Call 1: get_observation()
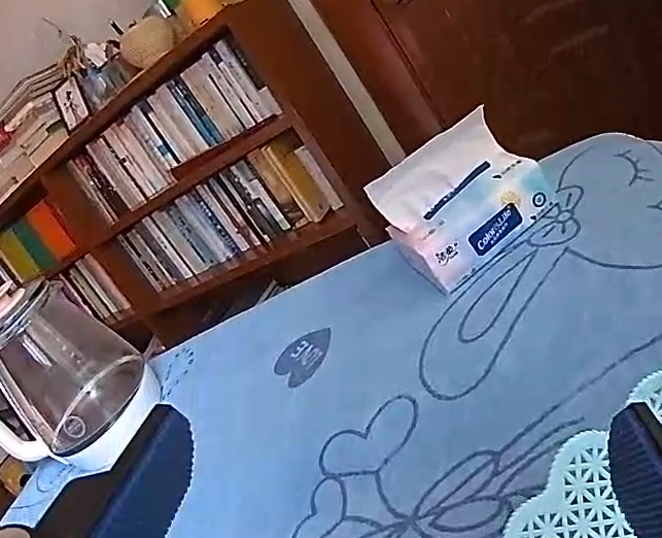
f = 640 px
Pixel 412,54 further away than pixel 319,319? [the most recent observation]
Yes
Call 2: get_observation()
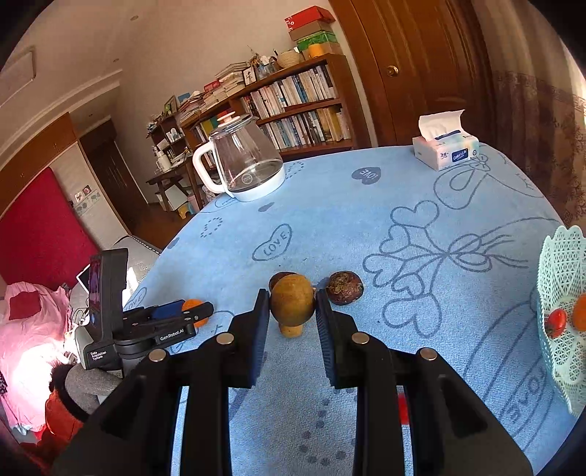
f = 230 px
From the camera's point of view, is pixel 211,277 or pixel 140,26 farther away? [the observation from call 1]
Pixel 211,277 is deeper.
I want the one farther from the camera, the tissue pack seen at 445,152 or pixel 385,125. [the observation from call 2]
Probably pixel 385,125.
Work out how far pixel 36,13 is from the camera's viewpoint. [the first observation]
It's about 1.63 m away.
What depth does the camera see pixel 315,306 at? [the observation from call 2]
That's 0.11 m.
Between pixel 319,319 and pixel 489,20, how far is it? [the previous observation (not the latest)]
They're about 0.95 m apart.
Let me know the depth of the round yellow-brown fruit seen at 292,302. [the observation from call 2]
0.11 m or so.
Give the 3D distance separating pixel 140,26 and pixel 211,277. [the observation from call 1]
approx 0.67 m
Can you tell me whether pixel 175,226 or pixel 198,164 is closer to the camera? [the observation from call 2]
Pixel 198,164, by the look of it.
